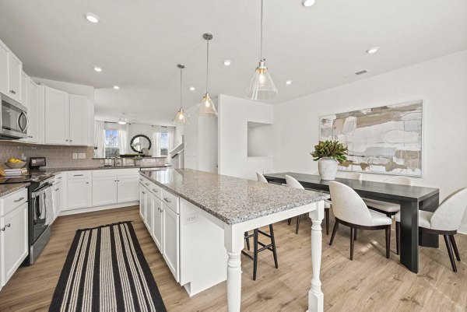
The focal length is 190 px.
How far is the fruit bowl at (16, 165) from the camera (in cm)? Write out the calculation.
Edges: (4, 165), (26, 164)
Physical size ≈ 29.7 cm
Apparent size = √((26 − 4)² + (165 − 164)²) = 22 px
Depth = focal length × physical size / apparent size = 190 × 29.7 / 22 = 256.5 cm
